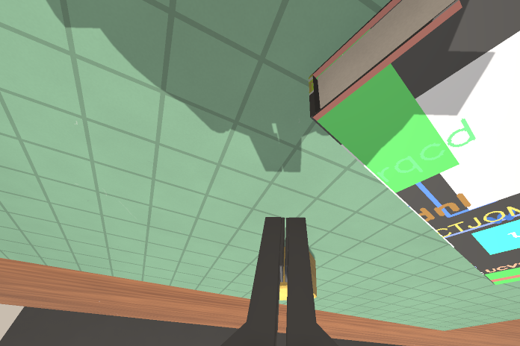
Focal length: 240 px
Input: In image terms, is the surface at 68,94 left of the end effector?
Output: yes
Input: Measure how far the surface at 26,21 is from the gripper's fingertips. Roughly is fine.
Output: 11 centimeters
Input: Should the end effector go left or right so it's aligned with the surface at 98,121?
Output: left
